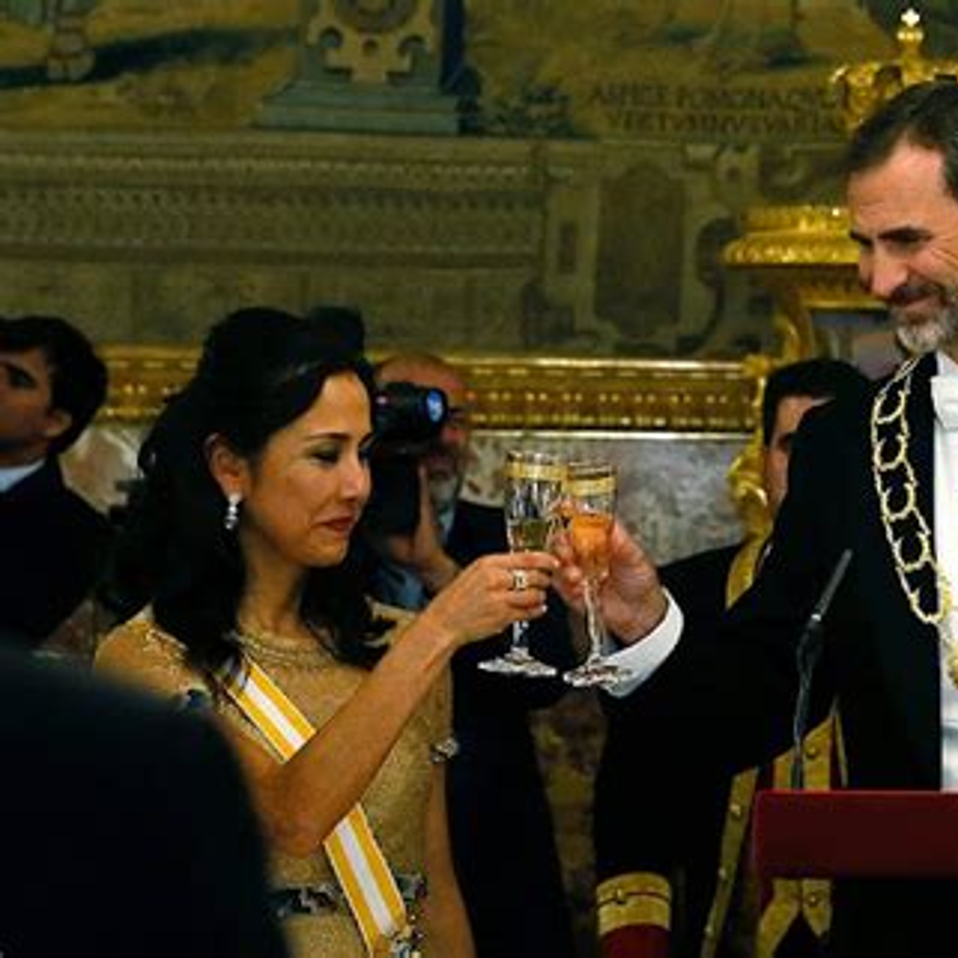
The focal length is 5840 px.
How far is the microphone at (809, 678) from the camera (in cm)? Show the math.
Opposite edges: (853, 553), (842, 783)
True span across the line of sight ≈ 28.5 cm
Span in the image = √((853 - 842)² + (783 - 553)²) = 230 px
Depth = focal length × true span / span in the image = 5840 × 28.5 / 230 = 723.7 cm
